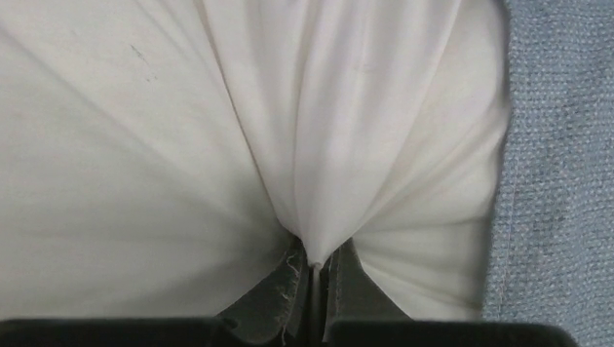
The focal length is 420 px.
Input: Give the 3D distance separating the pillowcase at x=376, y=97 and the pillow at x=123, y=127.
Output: 7.4 cm
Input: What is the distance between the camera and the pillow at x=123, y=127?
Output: 12.5 cm
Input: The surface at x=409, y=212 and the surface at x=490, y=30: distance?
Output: 6.5 cm
